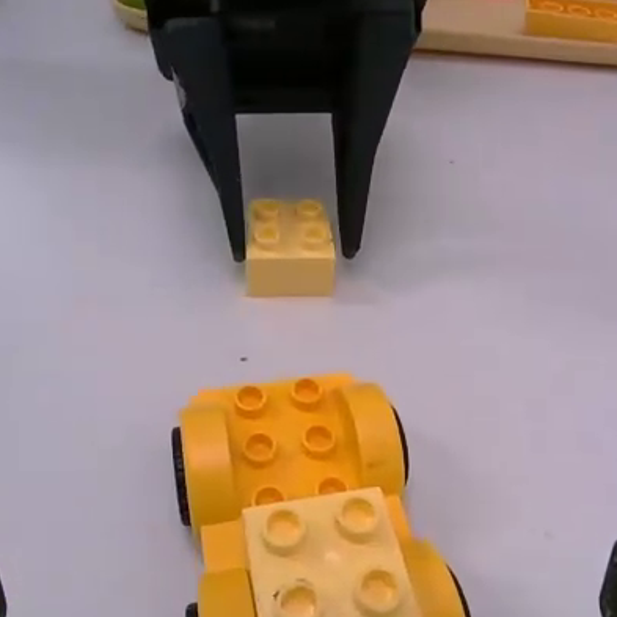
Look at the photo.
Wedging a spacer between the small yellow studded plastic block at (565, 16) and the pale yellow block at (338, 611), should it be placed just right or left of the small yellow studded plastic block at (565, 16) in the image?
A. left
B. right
A
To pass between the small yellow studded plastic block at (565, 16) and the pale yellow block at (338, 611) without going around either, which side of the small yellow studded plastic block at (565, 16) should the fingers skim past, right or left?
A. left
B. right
A
